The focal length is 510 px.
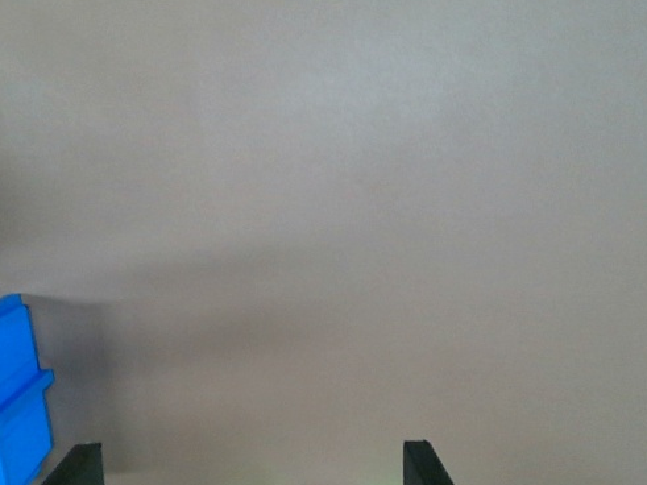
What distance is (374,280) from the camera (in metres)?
0.696

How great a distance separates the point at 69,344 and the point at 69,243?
148 millimetres

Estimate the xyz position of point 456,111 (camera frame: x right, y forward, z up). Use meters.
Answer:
(0.167, 0.663, 0.165)

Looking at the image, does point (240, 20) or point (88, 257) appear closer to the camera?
point (240, 20)

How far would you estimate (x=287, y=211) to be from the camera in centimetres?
67.7

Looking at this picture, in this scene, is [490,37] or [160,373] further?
[160,373]

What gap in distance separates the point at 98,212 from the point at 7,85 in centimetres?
19.8

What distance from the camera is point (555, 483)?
2.484ft

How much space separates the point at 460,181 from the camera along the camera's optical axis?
0.678 m

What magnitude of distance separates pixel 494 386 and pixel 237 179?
45.9 centimetres

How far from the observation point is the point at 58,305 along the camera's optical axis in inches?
27.06

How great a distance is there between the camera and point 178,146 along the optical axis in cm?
65.8

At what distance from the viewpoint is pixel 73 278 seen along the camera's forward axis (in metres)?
0.682

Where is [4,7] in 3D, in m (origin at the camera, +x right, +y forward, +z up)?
(-0.401, 0.622, 0.296)

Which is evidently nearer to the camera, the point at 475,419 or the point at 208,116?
the point at 208,116

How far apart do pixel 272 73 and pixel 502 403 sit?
553 millimetres

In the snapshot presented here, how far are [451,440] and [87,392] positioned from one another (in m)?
0.534

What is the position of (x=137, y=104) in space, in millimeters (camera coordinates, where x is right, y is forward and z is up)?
(-239, 647, 177)

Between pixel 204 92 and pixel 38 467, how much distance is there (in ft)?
1.828

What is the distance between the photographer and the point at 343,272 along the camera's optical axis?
69.3cm

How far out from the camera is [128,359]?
27.73 inches
